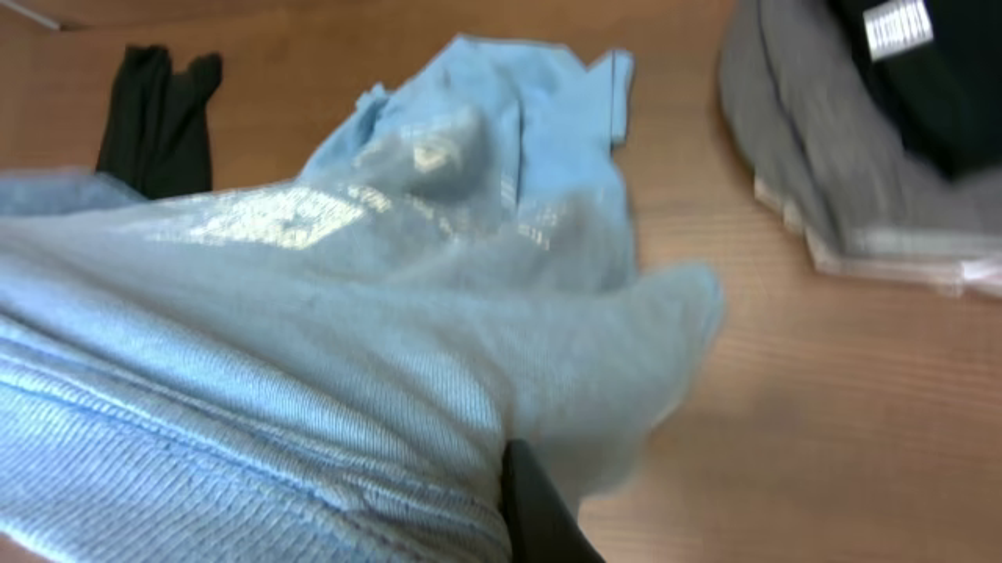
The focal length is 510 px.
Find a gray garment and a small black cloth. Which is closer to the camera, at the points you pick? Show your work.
Gray garment: at (811, 130), depth: about 36.4 cm
Small black cloth: at (933, 85), depth: about 32.4 cm
Comparison: 32.4 < 36.4
Closer to the camera: small black cloth
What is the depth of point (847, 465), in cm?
39.8
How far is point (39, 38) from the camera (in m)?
0.82
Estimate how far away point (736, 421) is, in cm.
42.7
